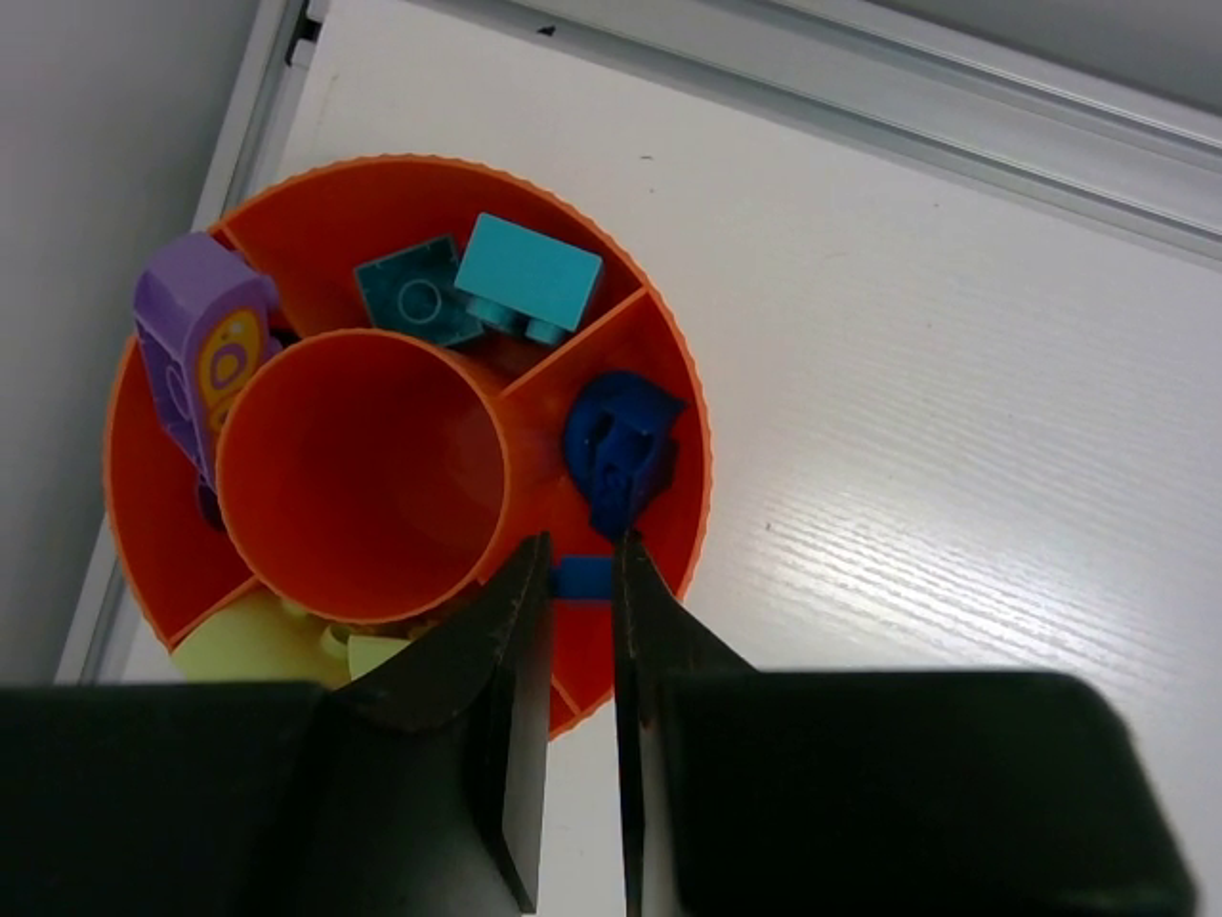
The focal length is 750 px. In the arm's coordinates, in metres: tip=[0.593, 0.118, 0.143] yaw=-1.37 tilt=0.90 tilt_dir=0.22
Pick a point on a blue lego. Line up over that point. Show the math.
Blue lego: pixel (527, 281)
Spot straight below the gripper: (601, 527)
Gap right in the picture ≈ -0.015 m
Gap up in the picture ≈ 0.061 m
Picture right, in the arm's axes = (cos(yaw), sin(yaw)) = (cos(-1.37), sin(-1.37)) = (0.199, -0.980)
Picture up, in the arm's axes = (-sin(yaw), cos(yaw)) = (0.980, 0.199)
Move = gap right · picture right + gap up · picture up = -0.015 · (0.199, -0.980) + 0.061 · (0.980, 0.199) = (0.057, 0.027) m
Goal = tip + move = (0.593, 0.118) + (0.057, 0.027) = (0.650, 0.145) m
Distance to move = √(0.057² + 0.027²) = 0.063 m
Lined up before moving (within 0.02 m)? 0.063 ≥ 0.02, so no
